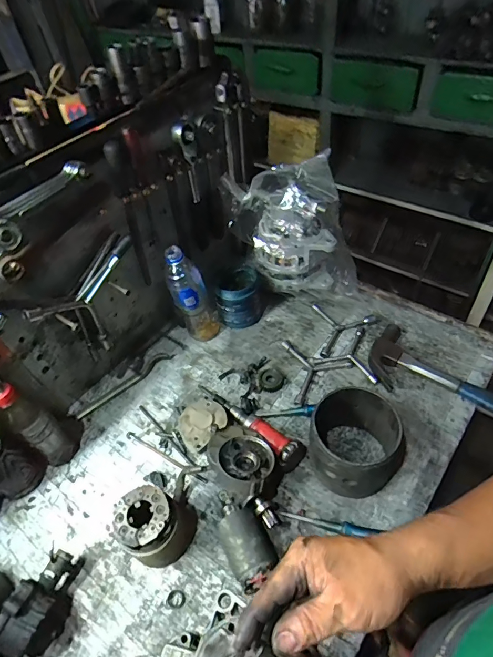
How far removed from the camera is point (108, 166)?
57.4 centimetres

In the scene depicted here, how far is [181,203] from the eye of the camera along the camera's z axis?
2.352ft

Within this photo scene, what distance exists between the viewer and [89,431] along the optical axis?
28.04 inches

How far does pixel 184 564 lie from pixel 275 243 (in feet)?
1.789

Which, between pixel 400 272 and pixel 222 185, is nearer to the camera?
pixel 222 185

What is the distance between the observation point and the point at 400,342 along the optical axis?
779 millimetres

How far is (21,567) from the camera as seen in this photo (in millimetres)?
577

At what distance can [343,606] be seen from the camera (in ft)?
1.014

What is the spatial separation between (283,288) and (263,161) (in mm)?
1018

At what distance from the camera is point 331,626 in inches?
12.00

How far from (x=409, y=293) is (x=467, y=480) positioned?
74.4 cm

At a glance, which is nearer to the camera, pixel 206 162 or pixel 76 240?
pixel 76 240

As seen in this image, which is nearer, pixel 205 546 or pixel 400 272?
pixel 205 546

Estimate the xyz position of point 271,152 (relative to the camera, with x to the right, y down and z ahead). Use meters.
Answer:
(0.099, -0.700, 1.618)

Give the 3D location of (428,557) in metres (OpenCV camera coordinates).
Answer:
(0.149, 0.188, 0.333)

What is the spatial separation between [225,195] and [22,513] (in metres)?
0.645

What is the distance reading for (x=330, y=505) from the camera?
59.1 centimetres

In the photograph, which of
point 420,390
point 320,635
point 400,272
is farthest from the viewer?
point 400,272

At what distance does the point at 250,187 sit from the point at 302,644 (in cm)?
70.9

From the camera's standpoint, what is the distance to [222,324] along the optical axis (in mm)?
838

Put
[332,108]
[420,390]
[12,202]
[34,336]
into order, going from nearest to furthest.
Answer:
[12,202], [34,336], [420,390], [332,108]

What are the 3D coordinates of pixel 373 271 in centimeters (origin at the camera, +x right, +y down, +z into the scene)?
(53.5, -24.0, 170.7)

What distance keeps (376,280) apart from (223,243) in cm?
106.4
